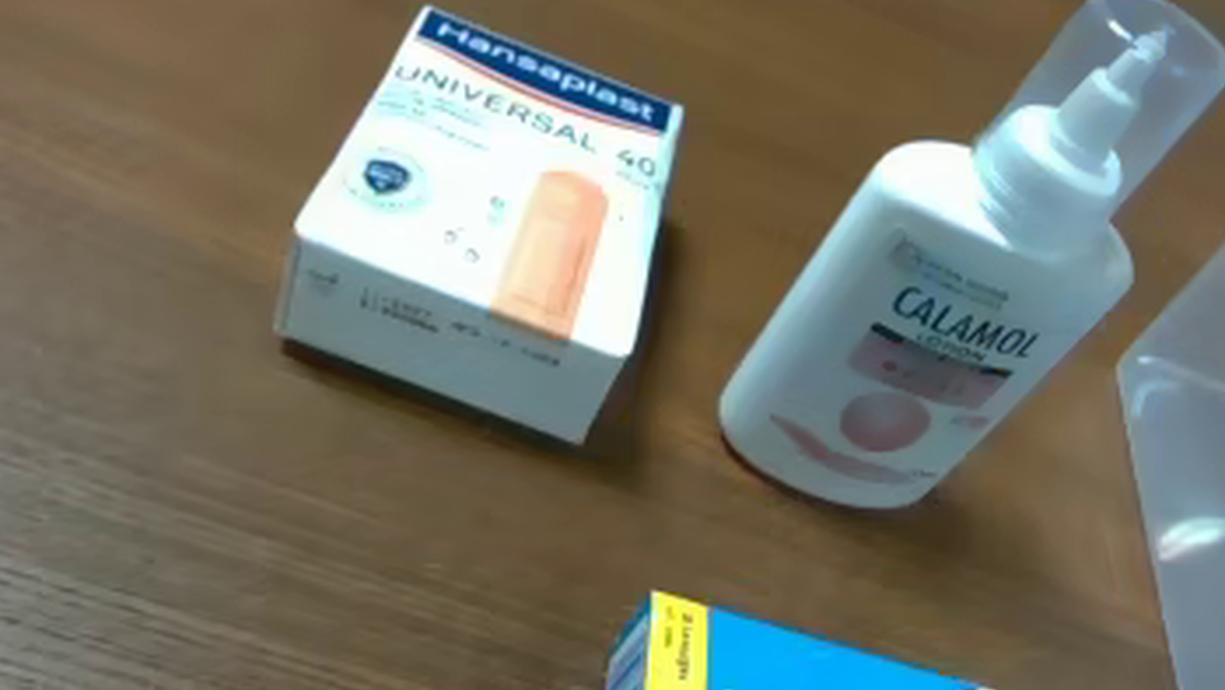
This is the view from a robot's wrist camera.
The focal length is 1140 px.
> Given that the white Hansaplast box seen at (474, 239) won't move, must the Calamol bottle go left or right to reach it?
[A] right [B] left
B
> If the fingers spread to 120 millimetres, is the Calamol bottle too wide for them?
[A] Yes [B] No
B
> I'm curious, is the white Hansaplast box seen at (474, 239) wider than 50 millimetres?
[A] No [B] Yes
B
